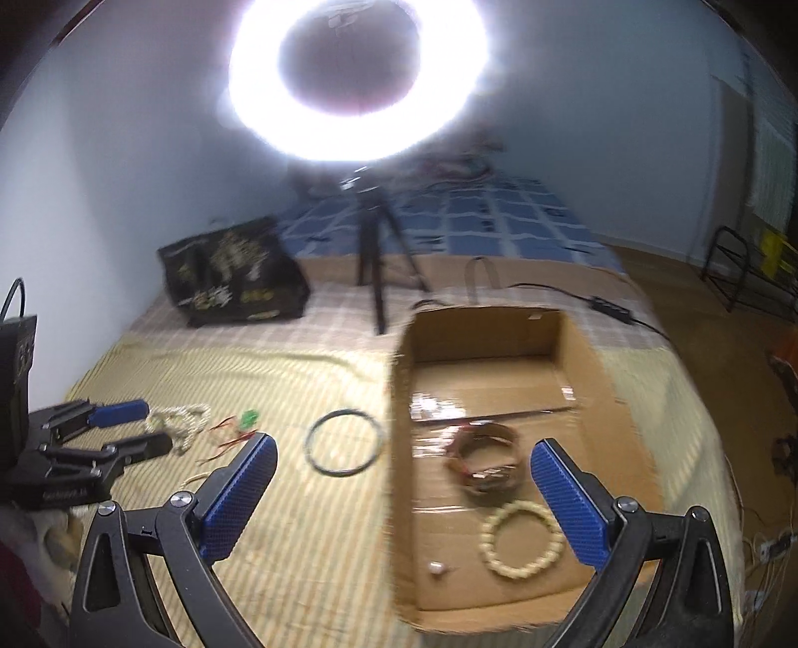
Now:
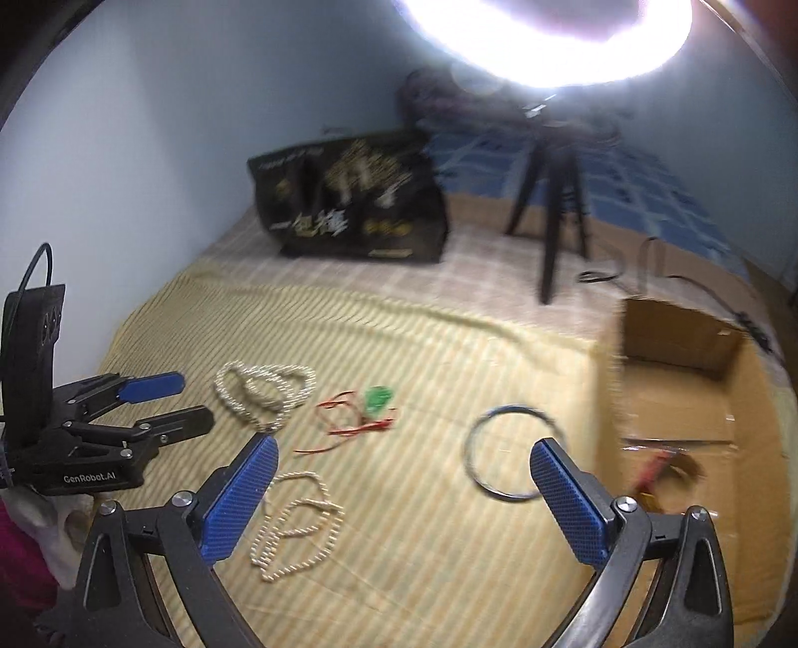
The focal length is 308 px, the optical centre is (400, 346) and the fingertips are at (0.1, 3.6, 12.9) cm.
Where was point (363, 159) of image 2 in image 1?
[234, 245]
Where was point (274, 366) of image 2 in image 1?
[184, 407]
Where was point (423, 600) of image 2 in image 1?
[284, 554]
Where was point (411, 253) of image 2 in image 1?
[278, 313]
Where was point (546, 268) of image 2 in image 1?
[378, 306]
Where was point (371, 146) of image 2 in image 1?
[239, 234]
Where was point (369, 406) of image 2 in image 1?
[243, 424]
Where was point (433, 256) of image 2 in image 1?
[296, 312]
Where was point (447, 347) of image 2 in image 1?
[296, 377]
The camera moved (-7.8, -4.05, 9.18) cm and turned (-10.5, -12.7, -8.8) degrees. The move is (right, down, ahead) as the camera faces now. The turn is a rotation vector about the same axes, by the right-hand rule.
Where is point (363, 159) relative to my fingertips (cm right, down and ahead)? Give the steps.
In image 1: (234, 245)
Lens distortion: too large to triangulate
Depth by eye ≈ 26.8 cm
Right of the camera ≈ -3.8 cm
Down from the camera ≈ -18.9 cm
From the fingertips = (right, down, depth) − fingertips = (-3.8, -18.9, 26.8) − (0.1, 3.6, 12.9) = (-3.9, -22.5, 13.9) cm
Would closing now pinch that exact spot? no
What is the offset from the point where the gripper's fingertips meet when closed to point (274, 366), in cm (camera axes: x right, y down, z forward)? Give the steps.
In image 1: (184, 407)
Lens distortion: too large to triangulate
Depth by eye ≈ 26.2 cm
Right of the camera ≈ -11.4 cm
Down from the camera ≈ 1.8 cm
From the fingertips = (right, down, depth) − fingertips = (-11.4, 1.8, 26.2) − (0.1, 3.6, 12.9) = (-11.5, -1.8, 13.3) cm
Would closing now pinch that exact spot? no
